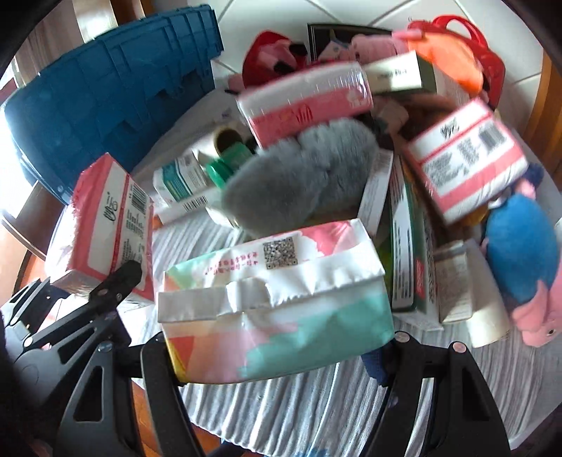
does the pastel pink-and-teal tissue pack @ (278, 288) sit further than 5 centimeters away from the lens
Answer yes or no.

yes

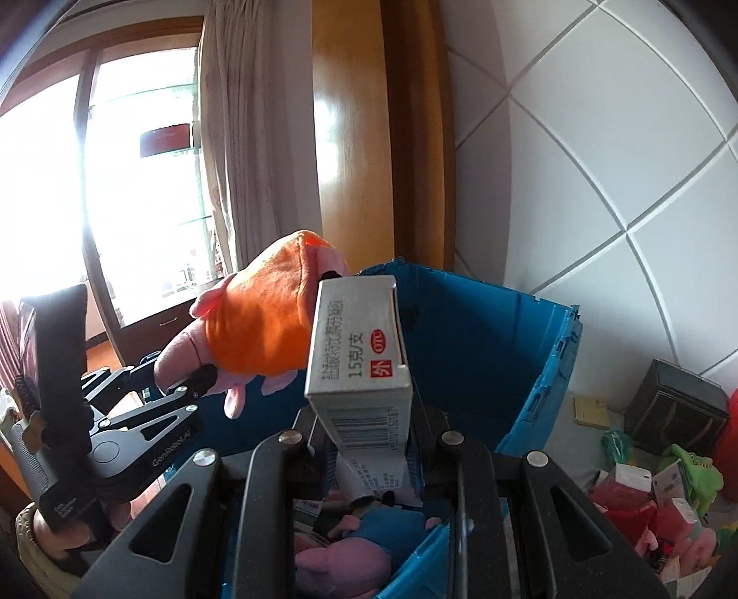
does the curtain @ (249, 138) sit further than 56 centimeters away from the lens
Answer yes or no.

yes

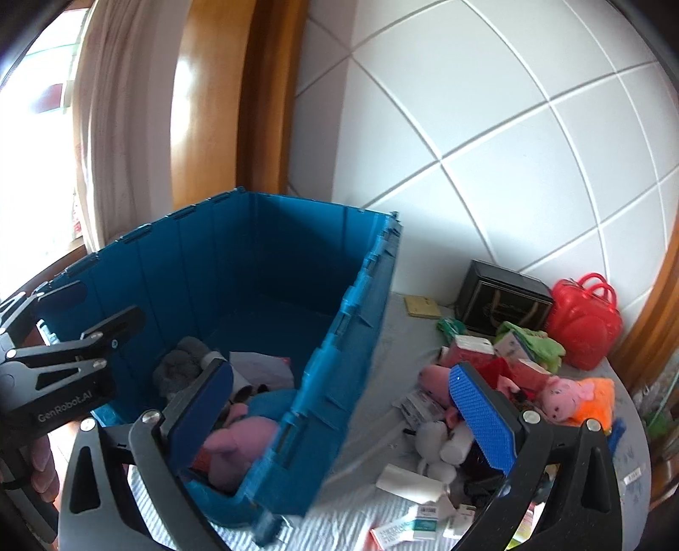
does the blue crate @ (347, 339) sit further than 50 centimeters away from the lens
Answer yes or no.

no

